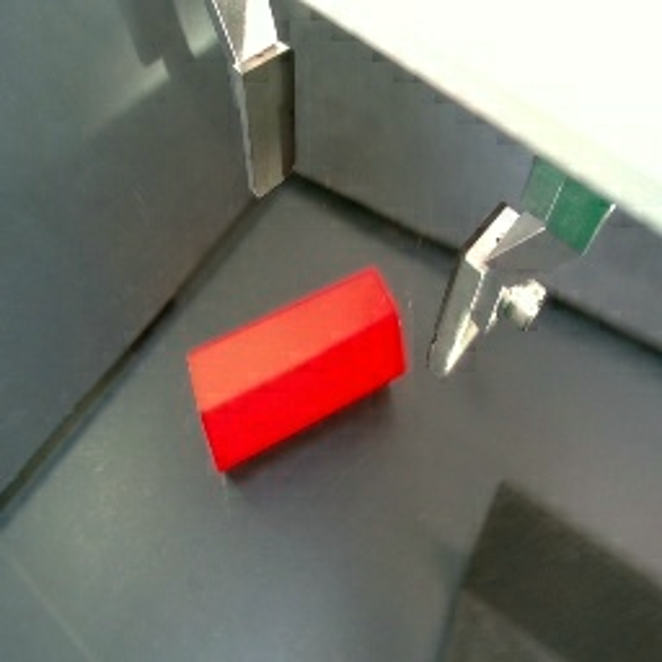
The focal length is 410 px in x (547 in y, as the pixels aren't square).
**I'd like the real length of the prism, please. (in metres)**
0.101 m.

